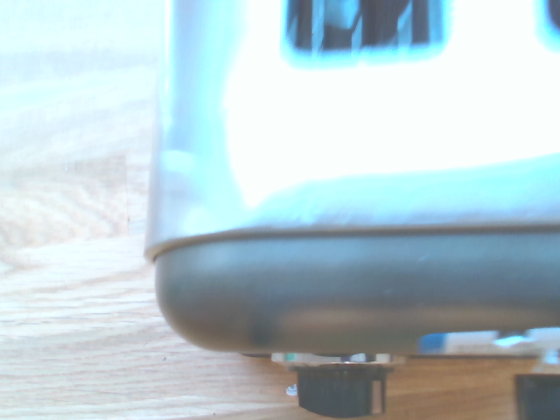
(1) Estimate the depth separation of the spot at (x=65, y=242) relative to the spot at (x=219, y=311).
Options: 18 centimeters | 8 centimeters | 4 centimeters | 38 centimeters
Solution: 18 centimeters
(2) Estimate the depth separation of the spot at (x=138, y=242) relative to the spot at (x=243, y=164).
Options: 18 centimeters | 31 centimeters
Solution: 18 centimeters
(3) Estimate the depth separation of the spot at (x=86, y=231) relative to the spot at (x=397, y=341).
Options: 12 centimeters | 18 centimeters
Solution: 18 centimeters
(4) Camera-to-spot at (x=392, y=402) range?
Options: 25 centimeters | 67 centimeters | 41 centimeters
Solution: 25 centimeters
